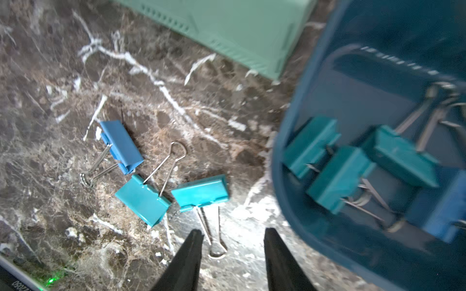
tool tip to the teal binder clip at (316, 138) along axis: 0.061 meters
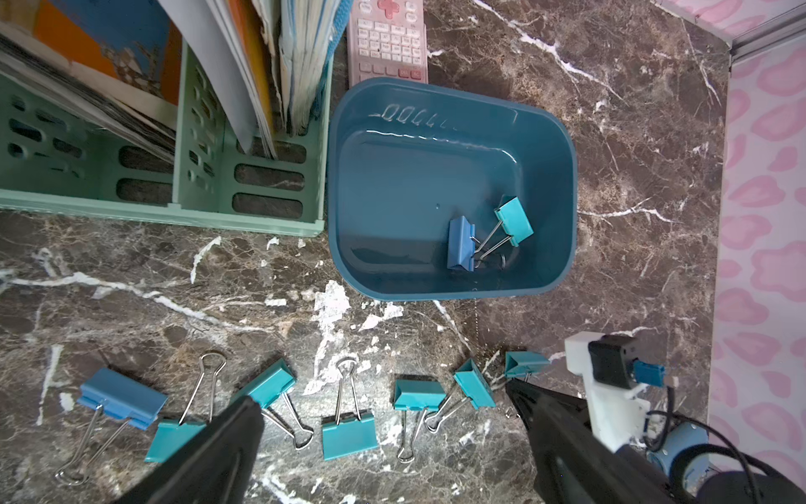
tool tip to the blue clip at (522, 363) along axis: 0.176 meters
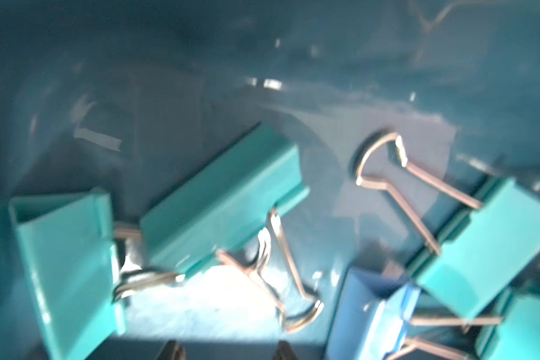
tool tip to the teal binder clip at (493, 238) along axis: 0.034 meters
